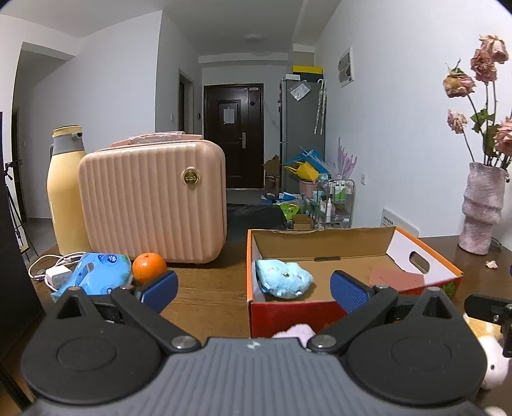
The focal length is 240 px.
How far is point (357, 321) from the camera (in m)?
0.070
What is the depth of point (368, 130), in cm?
161.8
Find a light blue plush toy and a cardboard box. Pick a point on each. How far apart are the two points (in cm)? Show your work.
Light blue plush toy: at (285, 280), depth ~ 34.4 cm
Cardboard box: at (301, 223), depth ~ 222.8 cm
Difference in the image plane ~ 39.3 cm
Depth difference = 222.8 - 34.4 = 188.4 cm
Total distance = sqrt(difference in the image plane**2 + depth difference**2) = sqrt(39.3**2 + 188.4**2) = 192.5 cm
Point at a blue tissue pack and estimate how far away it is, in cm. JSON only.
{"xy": [98, 273], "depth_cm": 30.1}
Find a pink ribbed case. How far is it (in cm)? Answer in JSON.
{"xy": [139, 205], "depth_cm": 40.8}
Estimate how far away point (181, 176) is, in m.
0.395
